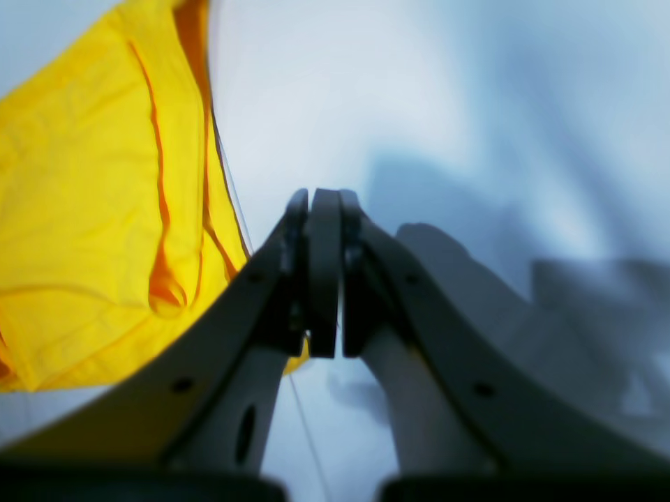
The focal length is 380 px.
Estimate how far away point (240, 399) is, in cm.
6.6
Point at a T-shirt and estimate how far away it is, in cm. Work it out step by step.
Position in the image: (58, 230)
Opposite edges: (31, 78), (80, 386)
Span in pixels = sqrt((80 - 31)**2 + (386 - 78)**2) = 312 px
Actual span ~ 20.8 cm
Distance = focal length * actual span / span in pixels = 380 * 20.8 / 312 = 25.3 cm
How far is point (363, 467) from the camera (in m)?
0.207
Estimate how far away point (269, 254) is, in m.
0.090
